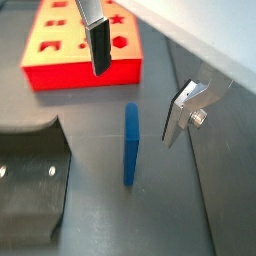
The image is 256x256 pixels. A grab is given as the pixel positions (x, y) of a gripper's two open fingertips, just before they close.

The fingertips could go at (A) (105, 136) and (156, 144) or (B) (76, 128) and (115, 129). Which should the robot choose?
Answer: A

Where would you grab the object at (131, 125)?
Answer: [[116, 140], [145, 140]]

